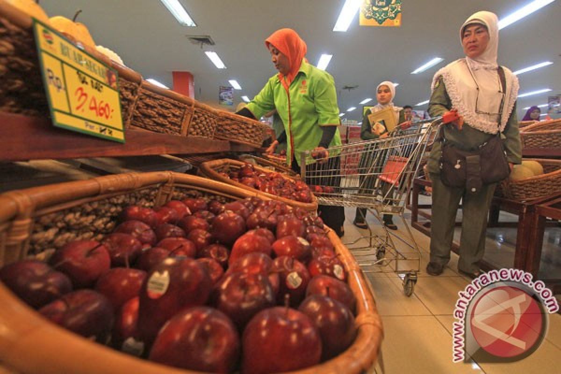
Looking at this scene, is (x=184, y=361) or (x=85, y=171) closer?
(x=184, y=361)

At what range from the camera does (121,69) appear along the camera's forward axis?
844mm

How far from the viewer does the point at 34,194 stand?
1.79 feet

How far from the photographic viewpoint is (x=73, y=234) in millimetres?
691

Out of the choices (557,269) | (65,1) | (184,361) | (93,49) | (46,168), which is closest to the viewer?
(184,361)

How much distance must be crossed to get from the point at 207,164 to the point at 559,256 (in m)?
3.40

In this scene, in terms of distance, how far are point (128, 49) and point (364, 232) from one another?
8.66 m

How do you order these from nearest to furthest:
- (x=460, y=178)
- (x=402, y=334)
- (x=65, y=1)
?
1. (x=402, y=334)
2. (x=460, y=178)
3. (x=65, y=1)

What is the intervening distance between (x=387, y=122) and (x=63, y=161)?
2.98 meters

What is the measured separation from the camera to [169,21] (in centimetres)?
631

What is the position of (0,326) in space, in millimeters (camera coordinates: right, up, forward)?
(-311, -155, 318)

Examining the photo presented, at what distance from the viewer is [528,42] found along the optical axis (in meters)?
6.65

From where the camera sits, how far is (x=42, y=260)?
60cm

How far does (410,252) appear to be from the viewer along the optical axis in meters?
2.73

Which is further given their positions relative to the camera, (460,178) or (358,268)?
(460,178)

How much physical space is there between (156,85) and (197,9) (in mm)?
5617

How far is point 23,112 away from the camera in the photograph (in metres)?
0.56

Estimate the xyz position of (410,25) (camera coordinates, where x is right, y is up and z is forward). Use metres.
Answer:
(2.75, 3.41, 6.04)

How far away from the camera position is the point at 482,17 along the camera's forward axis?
1998 mm

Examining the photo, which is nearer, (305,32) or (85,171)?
(85,171)

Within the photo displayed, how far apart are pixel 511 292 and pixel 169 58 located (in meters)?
9.98

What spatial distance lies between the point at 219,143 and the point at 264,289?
1413mm

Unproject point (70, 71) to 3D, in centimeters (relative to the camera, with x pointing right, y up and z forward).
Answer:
(-45, 25, 62)
